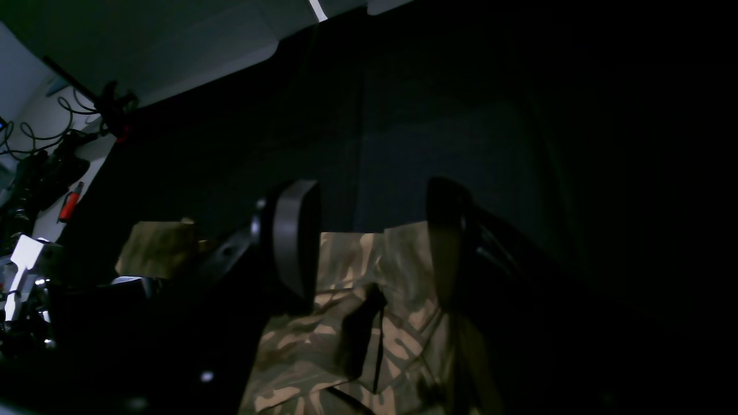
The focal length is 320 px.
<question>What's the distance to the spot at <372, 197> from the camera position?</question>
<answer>38.3 centimeters</answer>
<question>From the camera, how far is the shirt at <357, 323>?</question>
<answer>29.4 centimeters</answer>
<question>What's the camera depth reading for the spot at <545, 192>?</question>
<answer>31.7 centimeters</answer>
